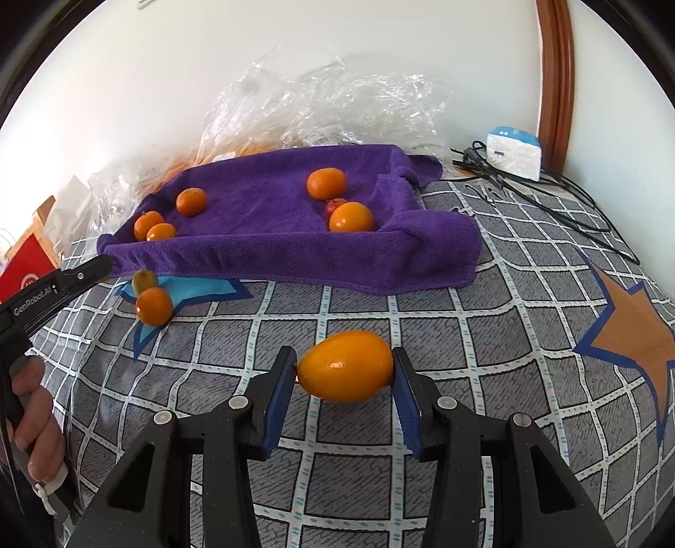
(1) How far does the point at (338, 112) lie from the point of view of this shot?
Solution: Roughly 34.6 cm.
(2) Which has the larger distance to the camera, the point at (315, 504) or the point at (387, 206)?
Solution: Farther: the point at (387, 206)
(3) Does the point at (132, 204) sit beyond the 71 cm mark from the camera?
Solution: nope
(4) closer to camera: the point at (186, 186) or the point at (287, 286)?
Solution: The point at (287, 286) is closer to the camera.
